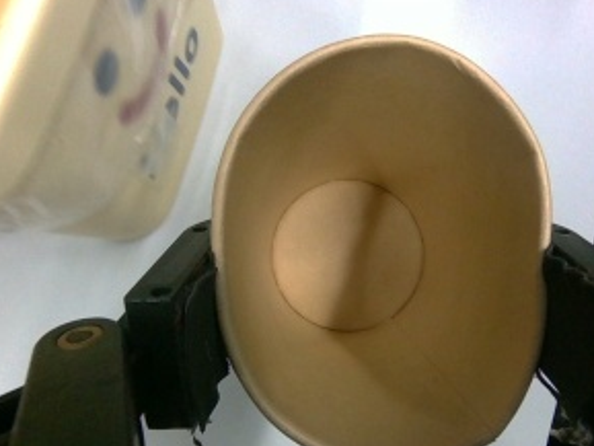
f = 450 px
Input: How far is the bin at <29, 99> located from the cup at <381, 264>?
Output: roughly 11.0 centimeters
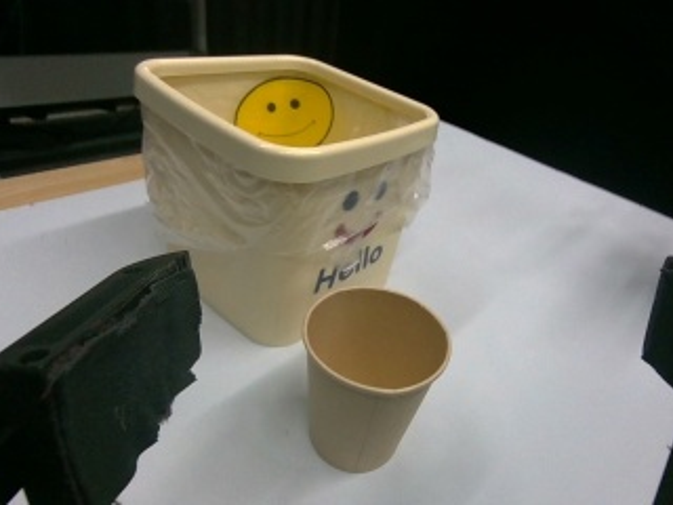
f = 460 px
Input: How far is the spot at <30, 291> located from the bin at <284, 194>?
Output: roughly 21.6 centimeters
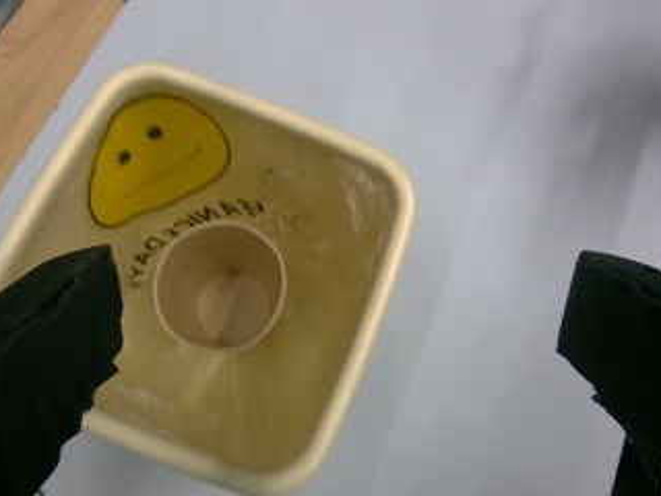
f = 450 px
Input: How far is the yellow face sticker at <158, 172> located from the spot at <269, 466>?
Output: roughly 16.5 centimeters
